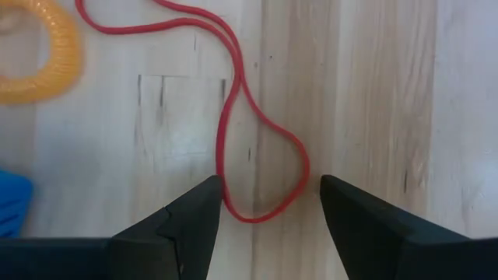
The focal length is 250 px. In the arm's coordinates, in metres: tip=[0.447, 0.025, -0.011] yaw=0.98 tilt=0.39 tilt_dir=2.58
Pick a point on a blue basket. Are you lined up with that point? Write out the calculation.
Blue basket: pixel (16, 187)
Where the gripper would land: (273, 186)
Gap right in the picture ≈ -0.100 m
Gap up in the picture ≈ 0.002 m
Picture right, in the arm's axes = (cos(yaw), sin(yaw)) = (cos(0.98), sin(0.98)) = (0.557, 0.830)
Picture up, in the arm's axes = (-sin(yaw), cos(yaw)) = (-0.830, 0.557)
Move = gap right × picture right + gap up × picture up = -0.100 × (0.557, 0.830) + 0.002 × (-0.830, 0.557) = (-0.057, -0.082) m
New position = tip + move = (0.447, 0.025) + (-0.057, -0.082) = (0.390, -0.057) m
Distance to move = √((-0.057)² + (-0.082)²) = 0.100 m
Lined up (within 0.02 m)? 0.100 ≥ 0.02, so no
